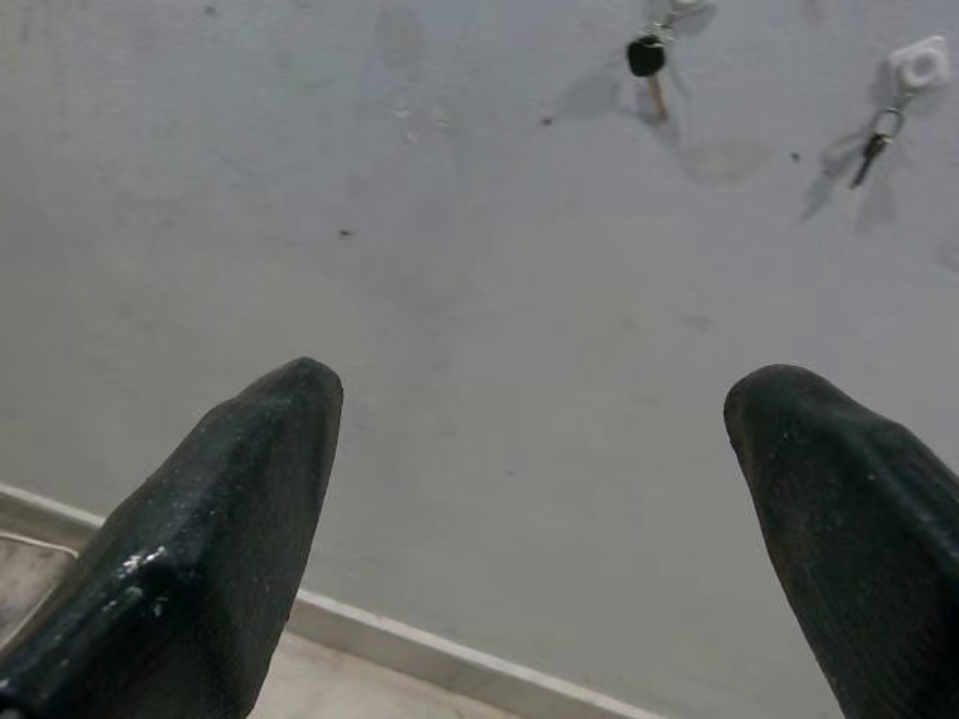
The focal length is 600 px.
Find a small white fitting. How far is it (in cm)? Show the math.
Pixel: (920, 66)
Endpoints: (914, 44), (929, 90)
Span in pixels = sqrt((929 - 914)**2 + (90 - 44)**2) = 48 px
Actual span ~ 4.4 cm
Distance from the camera = focal length * actual span / span in pixels = 600 * 4.4 / 48 = 55.0 cm
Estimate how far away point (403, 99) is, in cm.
63.2
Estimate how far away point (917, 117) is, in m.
0.561
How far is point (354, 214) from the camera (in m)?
0.689
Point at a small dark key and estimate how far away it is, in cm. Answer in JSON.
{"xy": [880, 141], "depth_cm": 57.0}
